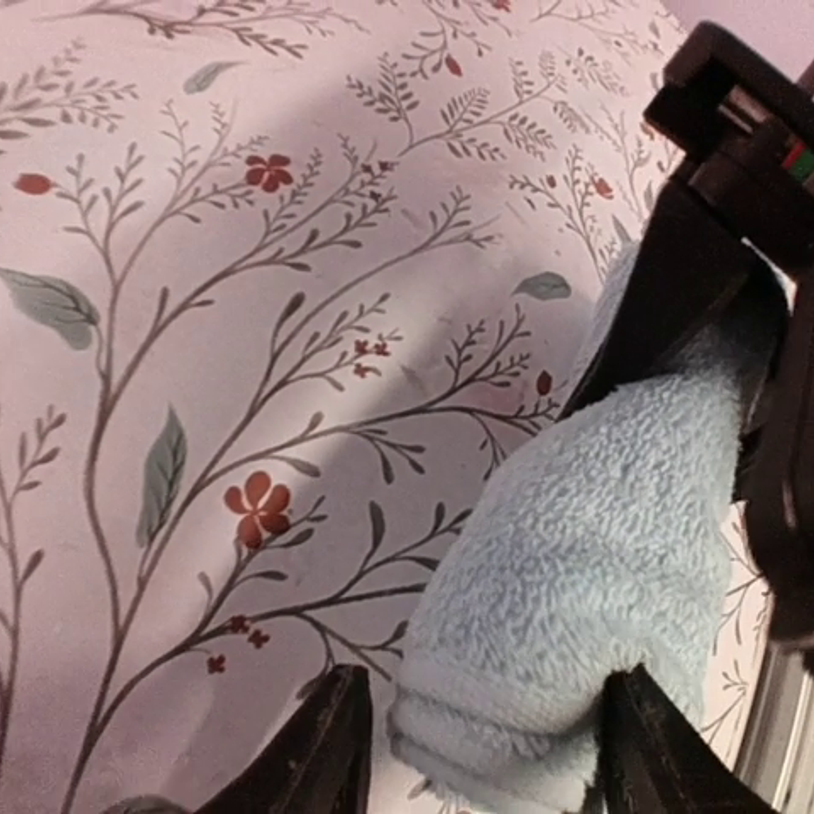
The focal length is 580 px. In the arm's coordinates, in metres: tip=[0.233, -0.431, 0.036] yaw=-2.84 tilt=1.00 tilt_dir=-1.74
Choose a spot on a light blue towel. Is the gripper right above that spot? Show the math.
Light blue towel: at (582, 575)
Where the gripper would land: (486, 691)
Gap right in the picture ≈ 0.003 m
Gap up in the picture ≈ 0.020 m
Picture right, in the arm's axes = (cos(yaw), sin(yaw)) = (cos(-2.84), sin(-2.84)) = (-0.955, -0.297)
Picture up, in the arm's axes = (-sin(yaw), cos(yaw)) = (0.297, -0.955)
Move = gap right × picture right + gap up × picture up = 0.003 × (-0.955, -0.297) + 0.020 × (0.297, -0.955) = (0.003, -0.020) m
Target = tip + move = (0.233, -0.431) + (0.003, -0.020) = (0.236, -0.451) m
Length of the move = √(0.003² + (-0.020)²) = 0.02022 m
Lined up (within 0.02 m)? 0.02022 ≥ 0.02, so no
